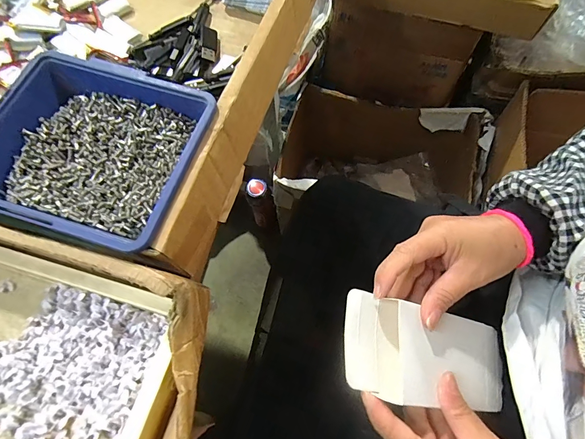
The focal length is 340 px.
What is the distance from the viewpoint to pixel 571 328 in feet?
0.707

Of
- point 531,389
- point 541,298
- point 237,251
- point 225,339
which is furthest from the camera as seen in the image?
point 237,251

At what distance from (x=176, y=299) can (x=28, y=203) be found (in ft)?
0.395

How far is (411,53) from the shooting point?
0.710 m

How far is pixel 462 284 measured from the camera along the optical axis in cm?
26.0

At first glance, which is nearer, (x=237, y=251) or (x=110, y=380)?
(x=110, y=380)

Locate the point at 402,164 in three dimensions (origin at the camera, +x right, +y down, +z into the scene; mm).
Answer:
(267, -133, 823)

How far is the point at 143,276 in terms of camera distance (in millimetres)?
191

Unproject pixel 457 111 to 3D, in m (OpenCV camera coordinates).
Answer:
(0.375, -0.246, 0.769)

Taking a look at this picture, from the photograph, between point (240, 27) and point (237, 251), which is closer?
point (240, 27)

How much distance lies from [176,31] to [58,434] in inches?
13.19

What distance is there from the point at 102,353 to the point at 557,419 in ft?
1.093

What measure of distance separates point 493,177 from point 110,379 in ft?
2.392

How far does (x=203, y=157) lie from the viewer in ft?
0.735

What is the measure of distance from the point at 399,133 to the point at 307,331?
19.58 inches

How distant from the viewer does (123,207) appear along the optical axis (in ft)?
0.737

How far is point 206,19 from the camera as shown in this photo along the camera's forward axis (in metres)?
0.354

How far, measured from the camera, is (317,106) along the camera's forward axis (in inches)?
32.02

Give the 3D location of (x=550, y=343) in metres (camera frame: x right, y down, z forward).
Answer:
(0.217, 0.105, 0.286)

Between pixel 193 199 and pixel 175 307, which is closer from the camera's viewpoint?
pixel 175 307

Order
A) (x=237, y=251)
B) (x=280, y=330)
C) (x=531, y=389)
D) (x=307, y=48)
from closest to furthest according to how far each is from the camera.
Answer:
1. (x=531, y=389)
2. (x=280, y=330)
3. (x=307, y=48)
4. (x=237, y=251)

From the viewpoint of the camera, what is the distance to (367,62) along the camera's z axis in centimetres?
75.3

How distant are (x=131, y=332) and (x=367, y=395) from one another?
163 millimetres
